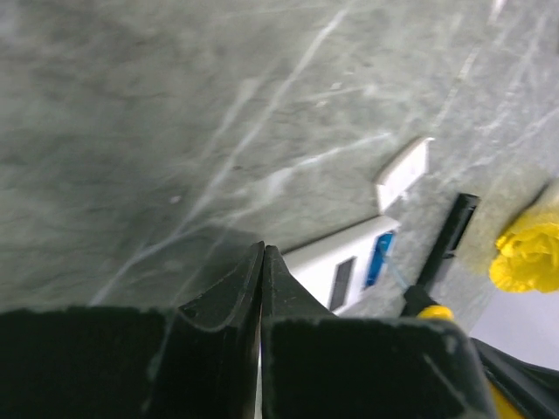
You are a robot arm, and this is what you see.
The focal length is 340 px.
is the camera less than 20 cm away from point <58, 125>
Yes.
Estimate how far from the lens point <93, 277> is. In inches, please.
4.6 in.
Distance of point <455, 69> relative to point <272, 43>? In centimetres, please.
14.6 cm.
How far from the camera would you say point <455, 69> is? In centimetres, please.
21.0 cm.
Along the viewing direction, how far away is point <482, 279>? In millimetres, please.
541 mm.
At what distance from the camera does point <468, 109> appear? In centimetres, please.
24.6 cm.
